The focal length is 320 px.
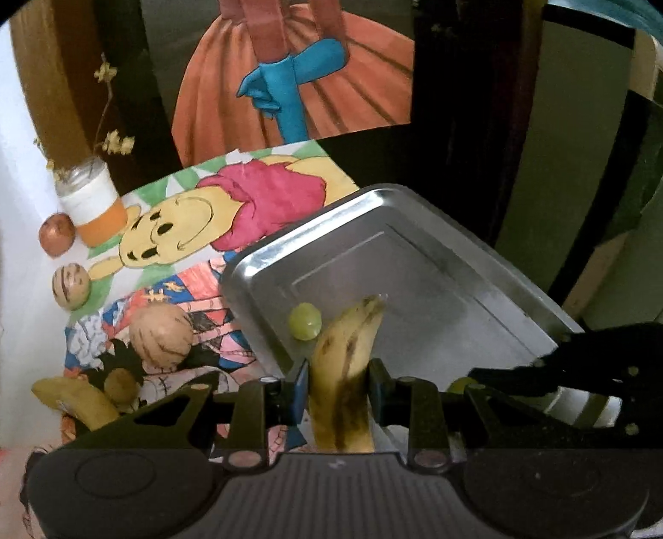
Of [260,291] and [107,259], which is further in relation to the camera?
[107,259]

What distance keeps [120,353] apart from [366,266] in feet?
0.78

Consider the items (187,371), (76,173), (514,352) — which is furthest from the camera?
(76,173)

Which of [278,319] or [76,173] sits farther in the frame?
[76,173]

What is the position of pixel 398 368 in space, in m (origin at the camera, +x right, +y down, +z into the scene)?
(0.046, 0.067, 0.208)

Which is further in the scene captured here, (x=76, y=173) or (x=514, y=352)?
(x=76, y=173)

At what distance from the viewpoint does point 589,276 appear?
58.3cm

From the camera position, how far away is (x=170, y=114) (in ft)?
1.82

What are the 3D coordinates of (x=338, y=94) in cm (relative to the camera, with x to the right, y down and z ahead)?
(1.4, -41.4, 67.1)

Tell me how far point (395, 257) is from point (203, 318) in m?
0.17

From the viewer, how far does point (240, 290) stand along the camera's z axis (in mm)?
267

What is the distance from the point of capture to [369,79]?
0.67m

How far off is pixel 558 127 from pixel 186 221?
705mm

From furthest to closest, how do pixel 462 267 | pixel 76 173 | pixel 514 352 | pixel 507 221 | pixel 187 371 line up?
pixel 507 221 → pixel 76 173 → pixel 462 267 → pixel 187 371 → pixel 514 352

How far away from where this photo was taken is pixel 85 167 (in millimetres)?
313

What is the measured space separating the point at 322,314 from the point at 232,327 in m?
0.08

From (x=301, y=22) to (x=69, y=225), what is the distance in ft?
1.92

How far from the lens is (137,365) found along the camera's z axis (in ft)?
0.74

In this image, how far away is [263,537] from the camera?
0.03 meters

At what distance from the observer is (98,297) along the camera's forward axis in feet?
0.94

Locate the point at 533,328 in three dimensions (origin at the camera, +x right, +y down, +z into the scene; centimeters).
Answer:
(15.4, 4.3, 20.5)

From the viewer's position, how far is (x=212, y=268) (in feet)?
0.94

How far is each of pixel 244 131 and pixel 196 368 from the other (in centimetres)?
58.7
